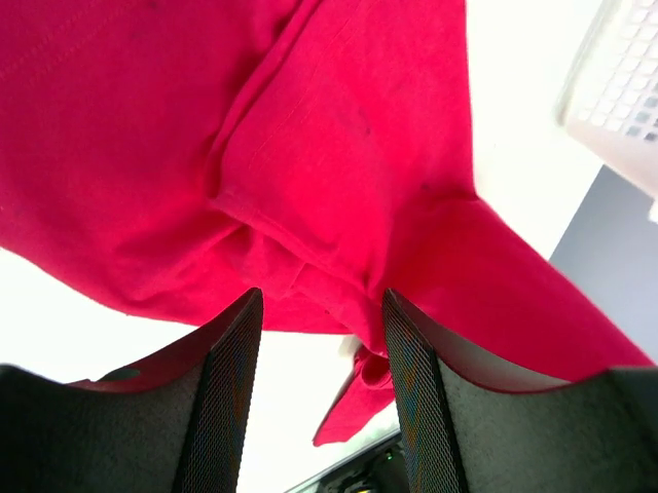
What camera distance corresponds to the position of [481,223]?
27.5 cm

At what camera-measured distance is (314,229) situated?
8.71 inches

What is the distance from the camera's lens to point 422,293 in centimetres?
26.6

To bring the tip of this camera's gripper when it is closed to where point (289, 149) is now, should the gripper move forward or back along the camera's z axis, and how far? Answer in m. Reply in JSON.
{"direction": "forward", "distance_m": 0.044}

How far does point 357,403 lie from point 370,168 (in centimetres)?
25.7

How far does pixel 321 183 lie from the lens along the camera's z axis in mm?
211

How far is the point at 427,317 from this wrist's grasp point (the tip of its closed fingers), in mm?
49

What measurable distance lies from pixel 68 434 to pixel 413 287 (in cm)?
24.6

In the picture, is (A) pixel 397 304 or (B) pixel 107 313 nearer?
(A) pixel 397 304

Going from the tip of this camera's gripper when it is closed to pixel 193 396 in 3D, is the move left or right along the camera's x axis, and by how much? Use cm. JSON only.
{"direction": "left", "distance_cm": 2.1}

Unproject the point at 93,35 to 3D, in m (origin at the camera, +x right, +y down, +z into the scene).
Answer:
(-0.080, -0.072, 0.134)

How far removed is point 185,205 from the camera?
186 millimetres

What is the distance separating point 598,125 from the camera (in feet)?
1.026

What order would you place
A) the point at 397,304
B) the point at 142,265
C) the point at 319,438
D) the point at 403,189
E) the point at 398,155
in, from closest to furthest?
1. the point at 397,304
2. the point at 142,265
3. the point at 398,155
4. the point at 403,189
5. the point at 319,438

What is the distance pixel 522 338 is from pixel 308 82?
0.169 meters

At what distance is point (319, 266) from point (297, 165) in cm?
6.3

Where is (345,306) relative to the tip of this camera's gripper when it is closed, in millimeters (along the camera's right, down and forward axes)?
(14, 21, 127)

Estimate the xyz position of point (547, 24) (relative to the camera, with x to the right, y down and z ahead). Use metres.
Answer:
(0.145, -0.150, 0.267)

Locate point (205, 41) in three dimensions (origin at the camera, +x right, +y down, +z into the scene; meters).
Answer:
(-0.048, -0.079, 0.153)

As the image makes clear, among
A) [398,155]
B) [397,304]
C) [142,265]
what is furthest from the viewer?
[398,155]

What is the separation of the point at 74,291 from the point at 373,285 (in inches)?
7.03

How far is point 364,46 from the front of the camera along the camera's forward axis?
19.3cm

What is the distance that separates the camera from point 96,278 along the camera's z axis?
181 millimetres

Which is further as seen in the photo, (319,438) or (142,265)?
(319,438)

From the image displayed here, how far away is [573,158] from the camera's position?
1.319ft

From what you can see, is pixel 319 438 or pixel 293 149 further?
pixel 319 438

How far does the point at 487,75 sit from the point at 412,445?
0.241 meters
